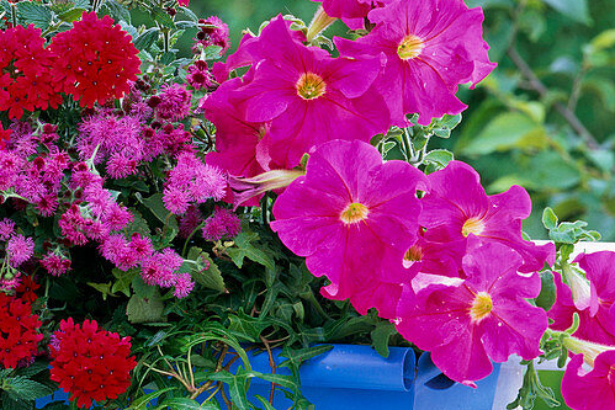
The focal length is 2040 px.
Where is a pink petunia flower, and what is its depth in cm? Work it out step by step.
Position in the image: (350, 216)
Edges: (346, 297), (356, 140)
Size in the image = sqrt((356 - 346)**2 + (297 - 140)**2) = 157 px
True size ~ 8.6 cm
Distance from the camera = focal length * true size / size in the image = 2040 * 8.6 / 157 = 111.7 cm
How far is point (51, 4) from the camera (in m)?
1.235
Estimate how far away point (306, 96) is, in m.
1.168
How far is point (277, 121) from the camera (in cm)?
117.1
